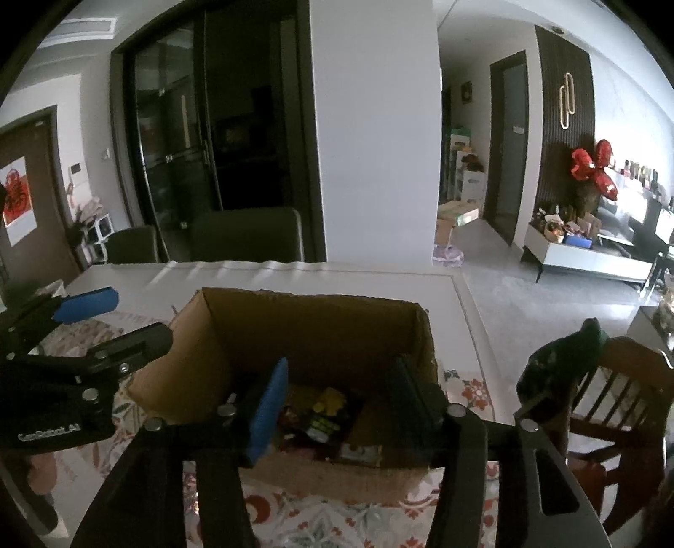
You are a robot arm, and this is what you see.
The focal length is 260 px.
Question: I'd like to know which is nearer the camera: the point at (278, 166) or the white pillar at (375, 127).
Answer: white pillar at (375, 127)

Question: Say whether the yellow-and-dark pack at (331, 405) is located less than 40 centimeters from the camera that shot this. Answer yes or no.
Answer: Yes

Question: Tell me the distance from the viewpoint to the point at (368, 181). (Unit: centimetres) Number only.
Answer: 118.8

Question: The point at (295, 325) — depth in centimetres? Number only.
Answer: 25.3

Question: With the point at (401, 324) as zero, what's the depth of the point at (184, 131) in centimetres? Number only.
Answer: 96.3

